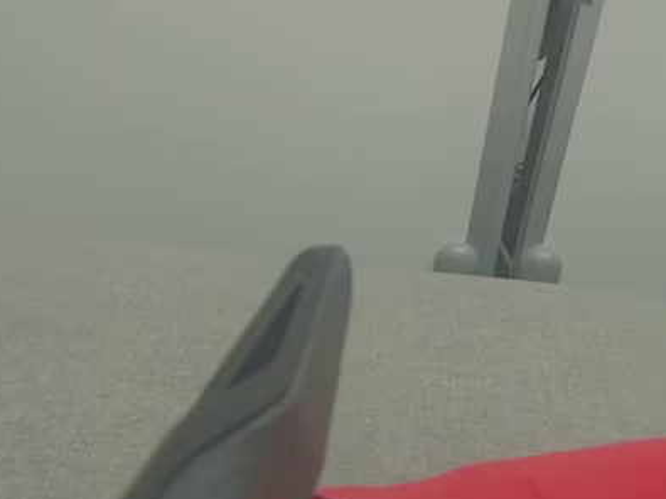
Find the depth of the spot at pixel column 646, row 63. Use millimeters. 649 mm
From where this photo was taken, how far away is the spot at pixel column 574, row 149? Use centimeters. 69.7 cm
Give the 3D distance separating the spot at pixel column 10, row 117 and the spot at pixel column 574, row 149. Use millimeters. 456 mm
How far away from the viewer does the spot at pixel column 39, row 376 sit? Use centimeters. 34.1 cm
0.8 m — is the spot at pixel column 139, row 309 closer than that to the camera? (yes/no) yes
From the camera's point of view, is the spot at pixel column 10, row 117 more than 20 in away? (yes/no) yes
